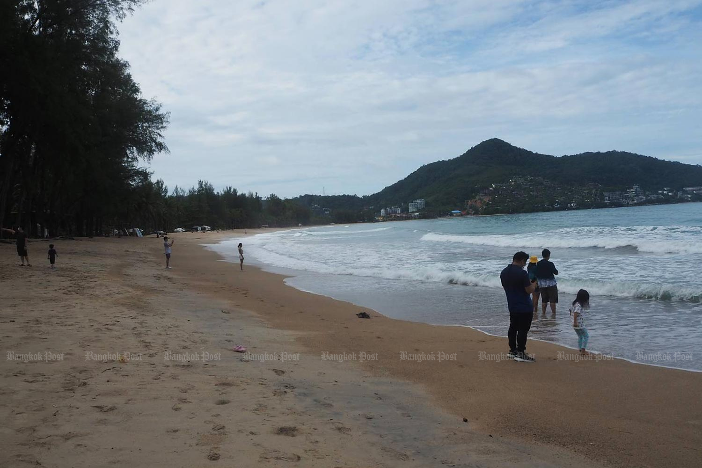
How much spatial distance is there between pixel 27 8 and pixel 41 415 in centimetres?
2275

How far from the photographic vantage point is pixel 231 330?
26.9 ft

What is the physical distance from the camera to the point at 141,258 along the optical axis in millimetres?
25578

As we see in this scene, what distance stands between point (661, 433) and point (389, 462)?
2635 millimetres

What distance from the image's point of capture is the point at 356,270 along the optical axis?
66.5ft

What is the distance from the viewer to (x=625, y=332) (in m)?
8.44

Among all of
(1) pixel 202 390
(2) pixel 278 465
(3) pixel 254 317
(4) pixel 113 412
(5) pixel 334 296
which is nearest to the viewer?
(2) pixel 278 465

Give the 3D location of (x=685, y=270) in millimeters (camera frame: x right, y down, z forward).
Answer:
(10154, 1101, 14422)

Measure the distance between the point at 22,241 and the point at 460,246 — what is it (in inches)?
978

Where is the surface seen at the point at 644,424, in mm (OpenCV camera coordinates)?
(2790, 1812, 4512)

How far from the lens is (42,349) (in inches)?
218

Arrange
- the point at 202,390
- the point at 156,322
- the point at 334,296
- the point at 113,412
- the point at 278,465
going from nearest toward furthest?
the point at 278,465, the point at 113,412, the point at 202,390, the point at 156,322, the point at 334,296

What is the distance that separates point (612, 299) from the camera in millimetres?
11594

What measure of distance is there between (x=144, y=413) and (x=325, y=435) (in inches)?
59.6

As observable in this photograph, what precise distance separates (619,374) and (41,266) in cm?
1636

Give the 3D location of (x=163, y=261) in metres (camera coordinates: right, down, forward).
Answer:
(-10.03, 1.49, 25.36)

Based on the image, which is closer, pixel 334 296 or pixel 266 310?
pixel 266 310

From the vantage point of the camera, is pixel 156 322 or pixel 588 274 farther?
pixel 588 274

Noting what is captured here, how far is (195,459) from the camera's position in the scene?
3.27 meters

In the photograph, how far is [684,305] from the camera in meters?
10.2

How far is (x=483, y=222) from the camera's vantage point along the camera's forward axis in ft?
261

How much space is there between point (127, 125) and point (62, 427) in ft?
102

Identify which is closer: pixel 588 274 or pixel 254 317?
pixel 254 317
